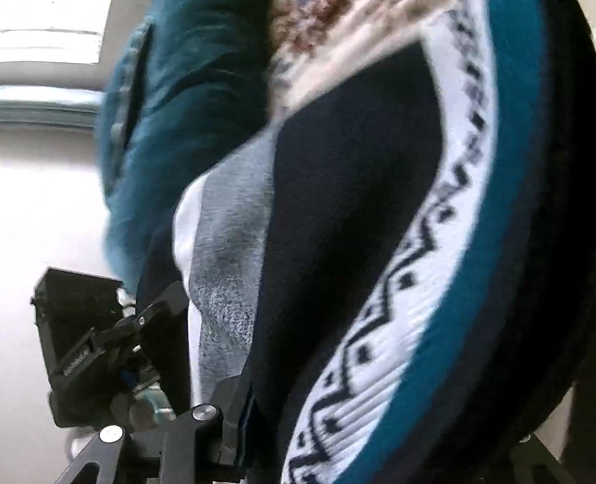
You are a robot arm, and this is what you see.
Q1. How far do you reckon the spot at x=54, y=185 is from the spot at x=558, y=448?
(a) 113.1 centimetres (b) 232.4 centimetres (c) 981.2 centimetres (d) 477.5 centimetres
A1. b

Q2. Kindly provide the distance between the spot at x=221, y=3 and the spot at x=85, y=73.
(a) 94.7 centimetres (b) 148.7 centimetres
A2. b

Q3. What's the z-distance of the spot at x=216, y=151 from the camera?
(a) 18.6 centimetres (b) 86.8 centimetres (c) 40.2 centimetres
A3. c

